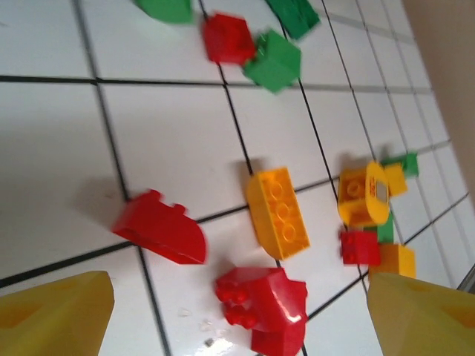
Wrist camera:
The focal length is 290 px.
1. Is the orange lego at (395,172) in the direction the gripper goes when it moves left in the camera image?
No.
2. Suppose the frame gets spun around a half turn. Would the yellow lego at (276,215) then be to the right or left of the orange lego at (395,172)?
Right.
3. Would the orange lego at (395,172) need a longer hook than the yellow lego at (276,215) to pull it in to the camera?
Yes.
